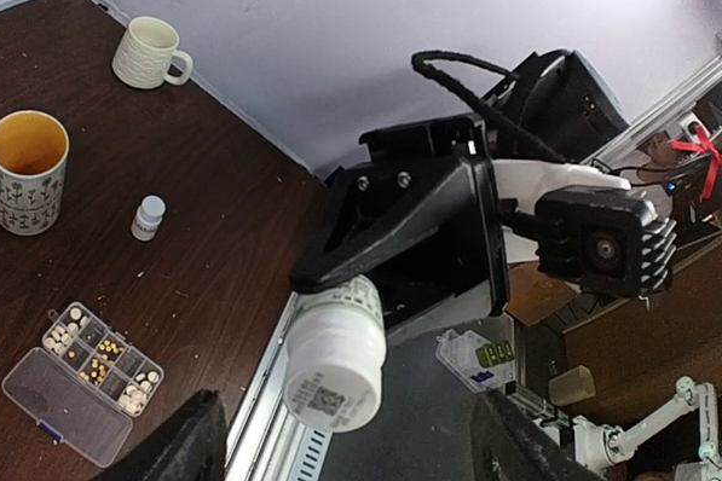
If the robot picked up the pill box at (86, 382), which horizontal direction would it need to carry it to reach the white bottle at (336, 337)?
Right.
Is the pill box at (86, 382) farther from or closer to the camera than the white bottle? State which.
Farther.
